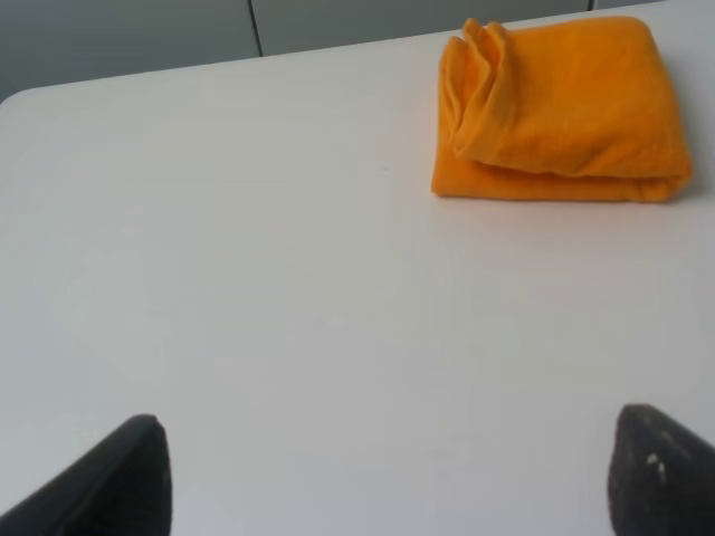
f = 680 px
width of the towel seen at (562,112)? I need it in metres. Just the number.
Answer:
0.165
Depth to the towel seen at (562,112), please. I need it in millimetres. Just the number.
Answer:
469
